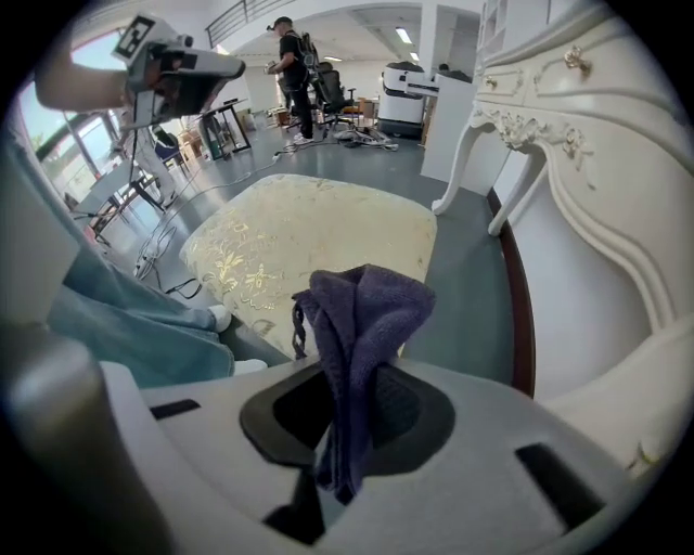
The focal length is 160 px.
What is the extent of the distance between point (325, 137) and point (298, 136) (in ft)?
1.839

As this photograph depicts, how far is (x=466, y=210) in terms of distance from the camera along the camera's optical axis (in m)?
0.909

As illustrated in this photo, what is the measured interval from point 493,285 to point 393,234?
76.1cm

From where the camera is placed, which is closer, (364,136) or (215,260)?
(215,260)

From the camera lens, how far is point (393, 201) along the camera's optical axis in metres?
0.214

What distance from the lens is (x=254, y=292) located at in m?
0.140

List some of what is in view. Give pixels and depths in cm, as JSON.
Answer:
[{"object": "dark purple terry cloth", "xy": [362, 324], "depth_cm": 9.0}]

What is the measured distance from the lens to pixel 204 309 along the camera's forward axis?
500mm

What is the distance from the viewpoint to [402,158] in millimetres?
1384

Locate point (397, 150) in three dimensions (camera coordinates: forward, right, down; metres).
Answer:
(1.538, 0.532, -1.348)

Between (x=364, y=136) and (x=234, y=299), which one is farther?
(x=364, y=136)

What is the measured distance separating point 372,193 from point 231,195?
1.413 meters

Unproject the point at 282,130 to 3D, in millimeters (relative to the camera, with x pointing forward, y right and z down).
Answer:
(2518, -1349, -2805)

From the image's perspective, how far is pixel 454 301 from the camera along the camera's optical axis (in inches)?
22.83

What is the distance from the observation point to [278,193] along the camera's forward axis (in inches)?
9.06

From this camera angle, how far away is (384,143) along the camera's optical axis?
1.524 meters

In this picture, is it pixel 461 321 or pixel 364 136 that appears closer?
pixel 461 321

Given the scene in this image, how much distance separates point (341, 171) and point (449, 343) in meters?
1.336
